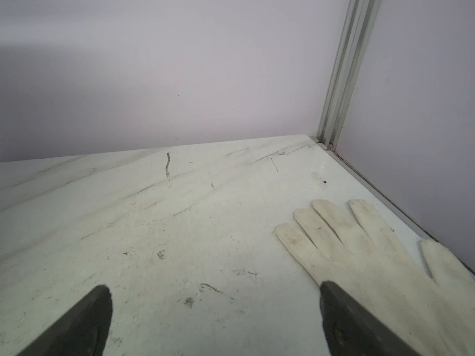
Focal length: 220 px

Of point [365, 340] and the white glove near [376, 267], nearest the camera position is point [365, 340].
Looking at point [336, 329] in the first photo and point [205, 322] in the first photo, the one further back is point [205, 322] in the first photo.
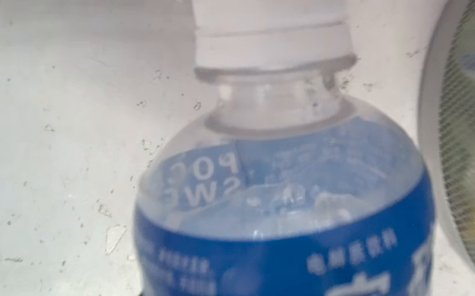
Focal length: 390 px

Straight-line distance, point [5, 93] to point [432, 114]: 18.8 cm.
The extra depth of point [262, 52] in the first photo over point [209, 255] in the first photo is 15.0 cm.
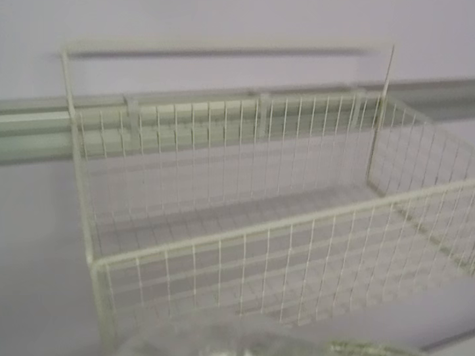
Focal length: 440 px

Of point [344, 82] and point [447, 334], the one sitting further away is point [447, 334].
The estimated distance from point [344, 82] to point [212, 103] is 13.0 cm.
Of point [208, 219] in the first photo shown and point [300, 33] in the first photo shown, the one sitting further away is point [300, 33] in the first photo shown.
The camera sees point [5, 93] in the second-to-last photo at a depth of 16.2 cm.
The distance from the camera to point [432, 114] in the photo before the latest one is 18.7 cm.
